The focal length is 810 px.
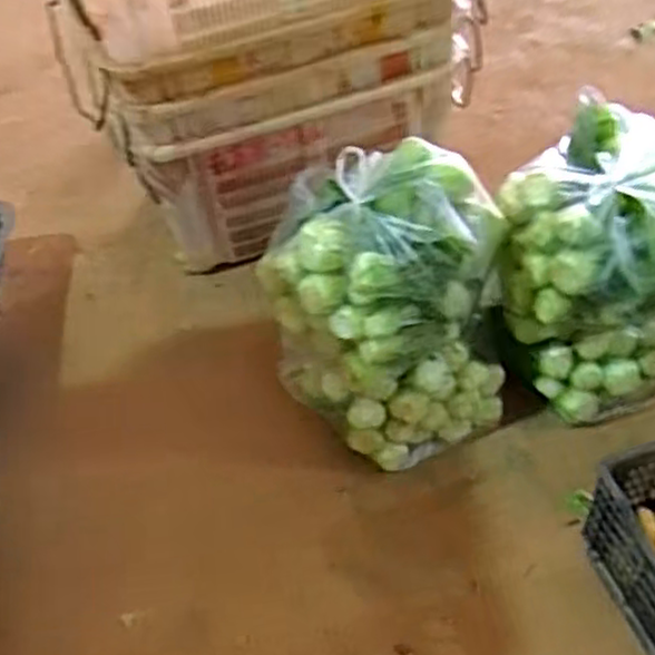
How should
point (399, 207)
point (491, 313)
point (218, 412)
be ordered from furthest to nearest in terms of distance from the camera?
1. point (218, 412)
2. point (491, 313)
3. point (399, 207)

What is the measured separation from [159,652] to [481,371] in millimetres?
691

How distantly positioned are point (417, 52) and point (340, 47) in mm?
154

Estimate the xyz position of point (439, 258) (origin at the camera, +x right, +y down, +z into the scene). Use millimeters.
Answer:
(156, -95, 1136)

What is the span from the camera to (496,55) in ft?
6.73

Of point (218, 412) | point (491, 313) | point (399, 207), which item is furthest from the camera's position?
point (218, 412)

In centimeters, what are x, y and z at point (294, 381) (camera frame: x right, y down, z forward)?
(-5.4, 9.1, 135.6)

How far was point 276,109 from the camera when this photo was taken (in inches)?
58.22

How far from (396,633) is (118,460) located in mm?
625

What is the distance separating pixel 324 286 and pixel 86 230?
0.93 metres

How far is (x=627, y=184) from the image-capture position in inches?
47.79

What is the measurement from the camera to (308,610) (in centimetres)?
126.7

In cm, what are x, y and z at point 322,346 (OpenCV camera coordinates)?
(-0.8, 3.2, 129.1)

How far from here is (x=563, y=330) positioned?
1334 mm

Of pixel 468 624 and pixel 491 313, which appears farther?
pixel 491 313

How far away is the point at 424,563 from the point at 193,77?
0.89 m

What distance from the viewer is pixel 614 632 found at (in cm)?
115.8

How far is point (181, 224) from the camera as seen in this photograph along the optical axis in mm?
1618

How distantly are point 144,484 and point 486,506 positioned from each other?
2.035ft

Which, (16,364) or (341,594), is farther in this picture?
(16,364)

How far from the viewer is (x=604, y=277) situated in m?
1.21

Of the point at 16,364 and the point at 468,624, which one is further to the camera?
the point at 16,364

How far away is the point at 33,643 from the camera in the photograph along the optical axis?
4.251 feet
